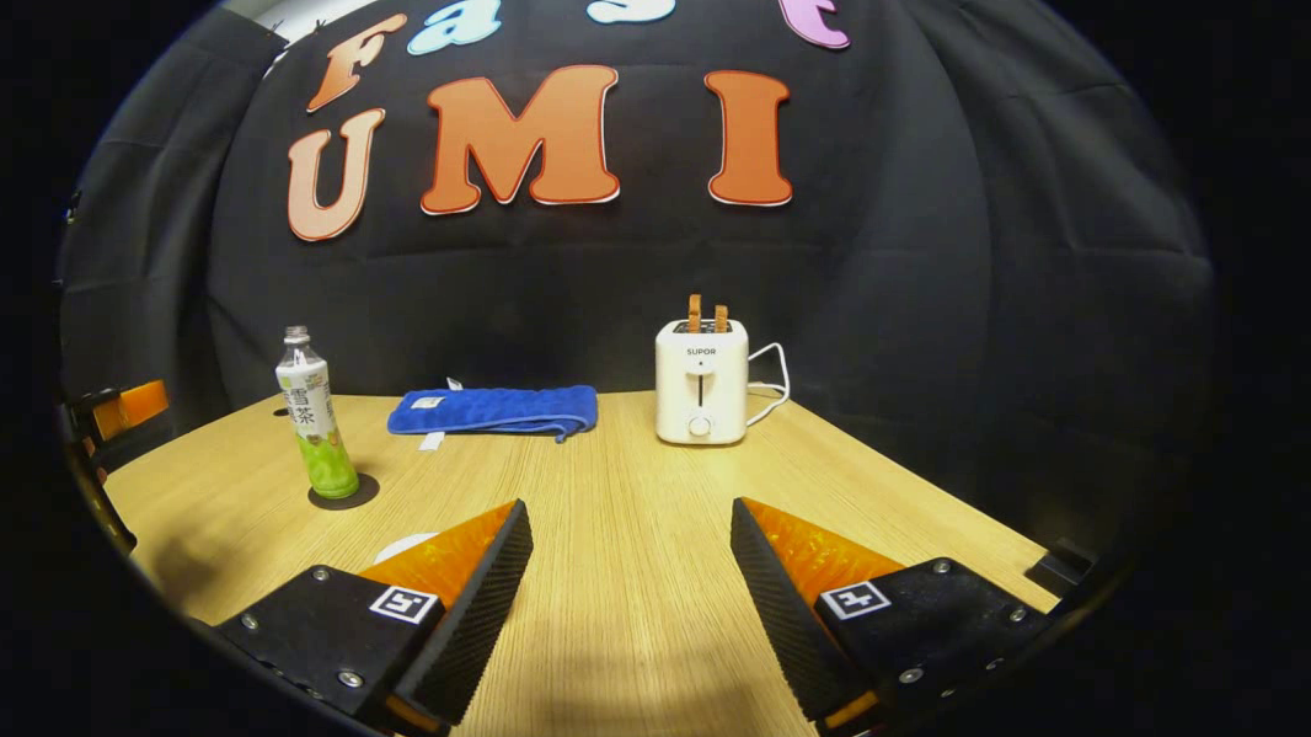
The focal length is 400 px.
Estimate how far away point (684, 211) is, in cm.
81.9
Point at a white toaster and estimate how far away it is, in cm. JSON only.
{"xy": [701, 359], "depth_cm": 56.6}
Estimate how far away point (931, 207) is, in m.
0.647
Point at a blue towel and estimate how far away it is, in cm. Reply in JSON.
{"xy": [558, 412], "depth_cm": 70.2}
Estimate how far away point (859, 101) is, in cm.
74.8
